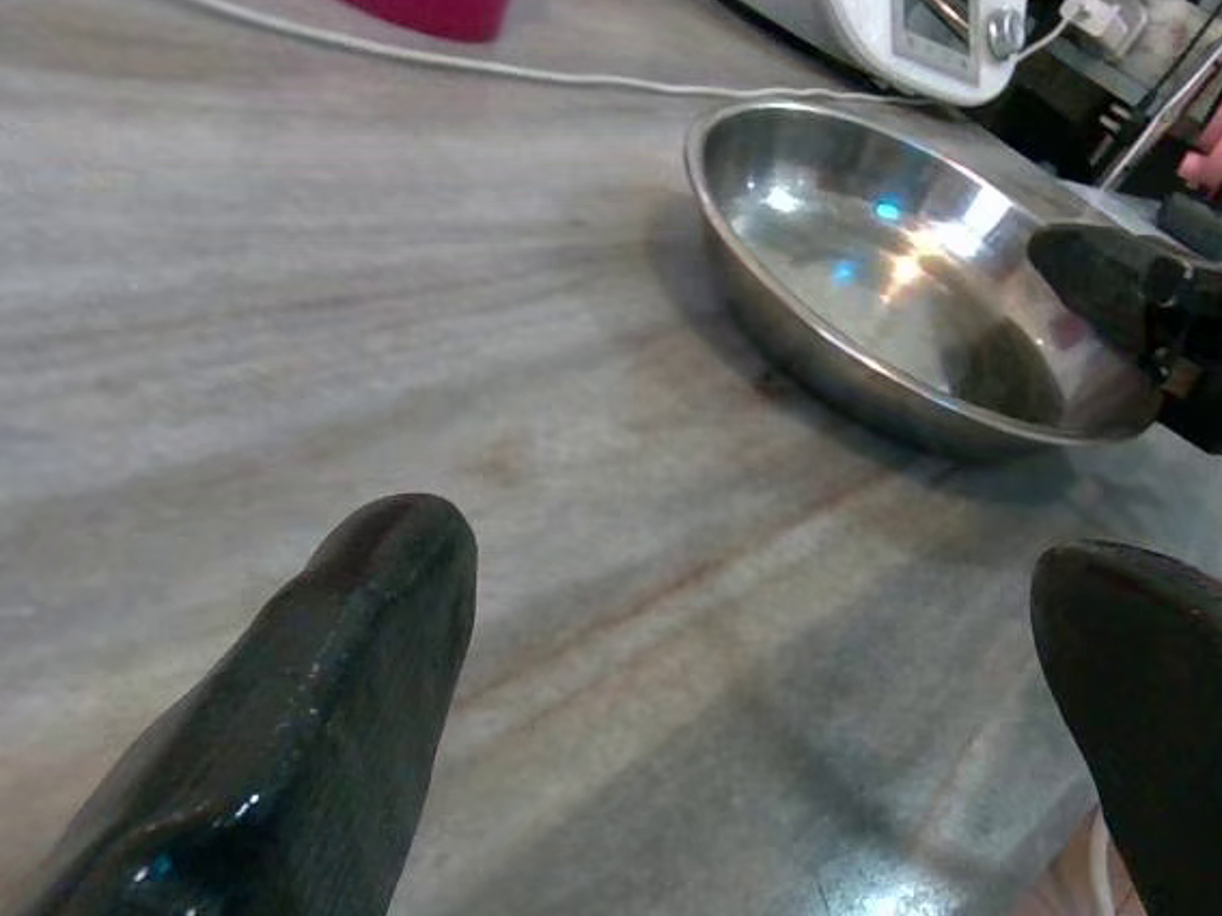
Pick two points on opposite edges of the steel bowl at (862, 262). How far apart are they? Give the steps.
Physical size ≈ 15.2 cm
Endpoints: (689, 149), (1131, 437)
Apparent size = √((1131 - 689)² + (437 - 149)²) = 528 px
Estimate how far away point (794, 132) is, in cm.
30.4
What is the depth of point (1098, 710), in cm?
8.9
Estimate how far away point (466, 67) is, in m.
0.306
